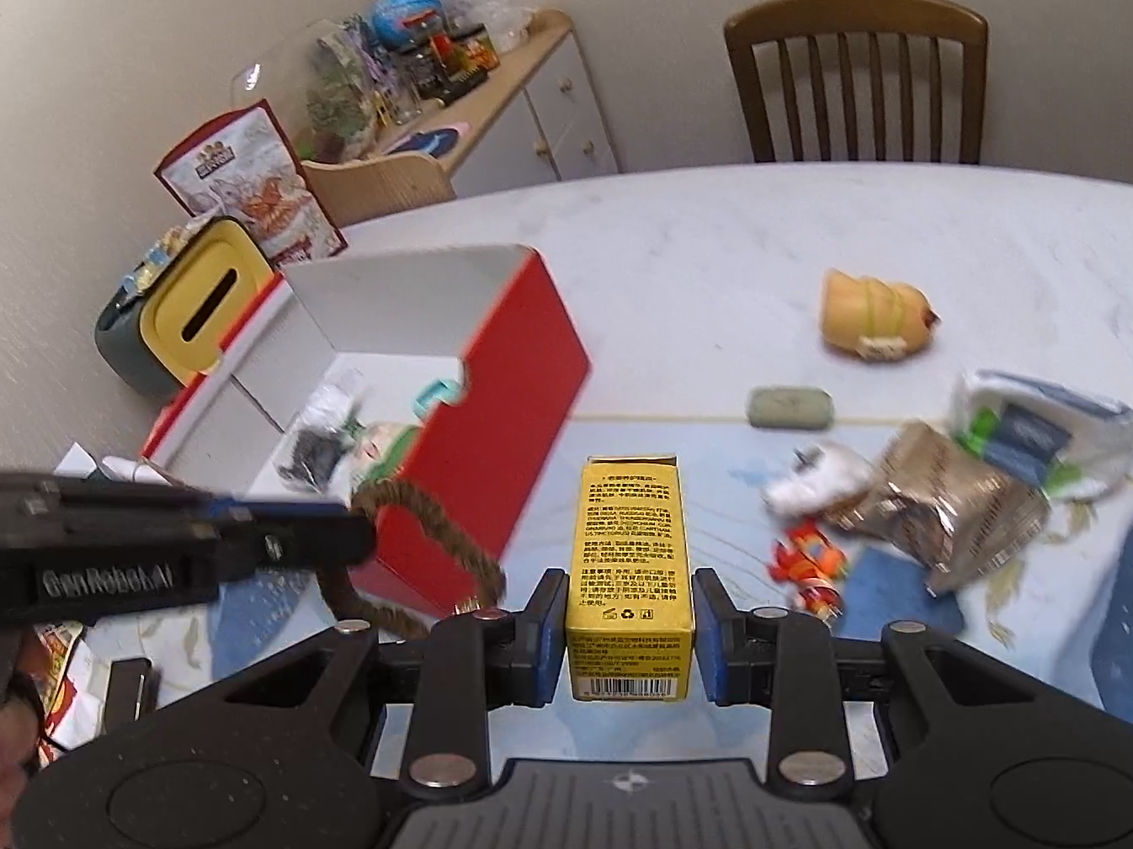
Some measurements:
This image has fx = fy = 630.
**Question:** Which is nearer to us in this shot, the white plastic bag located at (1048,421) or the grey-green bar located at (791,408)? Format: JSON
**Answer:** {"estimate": "white plastic bag"}

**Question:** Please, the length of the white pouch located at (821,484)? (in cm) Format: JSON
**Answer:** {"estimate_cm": 5.3}

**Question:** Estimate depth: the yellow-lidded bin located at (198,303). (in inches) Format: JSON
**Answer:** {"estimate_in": 19.9}

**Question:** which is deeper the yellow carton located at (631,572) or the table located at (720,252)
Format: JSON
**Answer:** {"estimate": "table"}

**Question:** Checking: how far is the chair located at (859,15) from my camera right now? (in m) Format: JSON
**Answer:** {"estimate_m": 0.771}

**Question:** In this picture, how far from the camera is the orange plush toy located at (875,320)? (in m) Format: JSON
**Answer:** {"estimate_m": 0.340}

